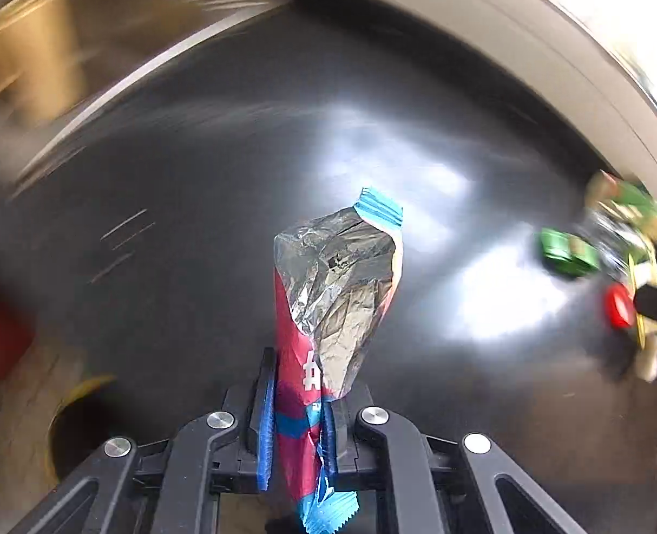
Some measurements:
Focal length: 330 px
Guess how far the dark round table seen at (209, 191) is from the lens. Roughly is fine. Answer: about 21cm
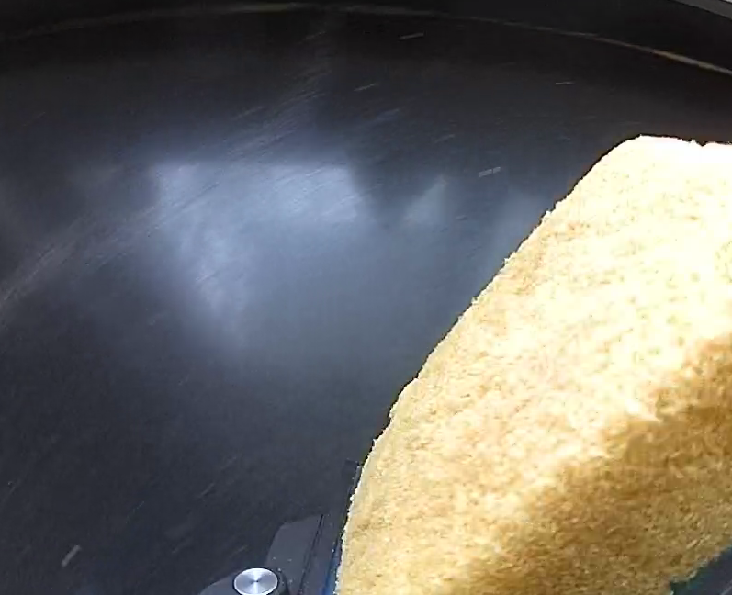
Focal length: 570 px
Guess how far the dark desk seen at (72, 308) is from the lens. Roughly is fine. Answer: about 19cm
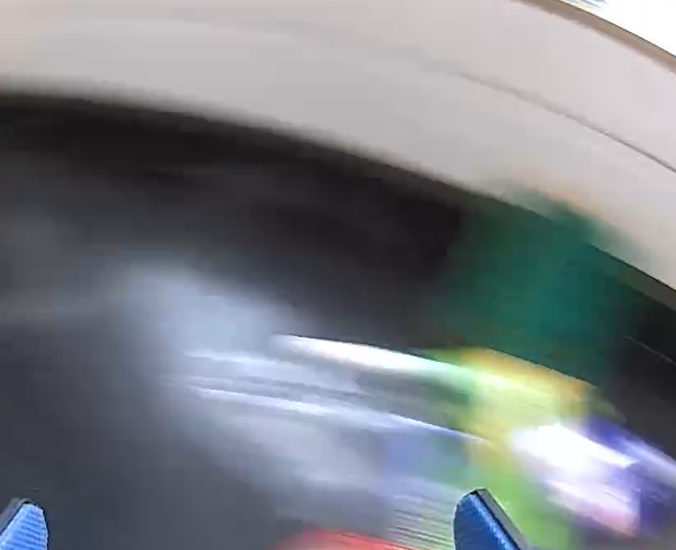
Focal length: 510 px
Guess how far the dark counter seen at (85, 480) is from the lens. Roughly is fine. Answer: about 20cm
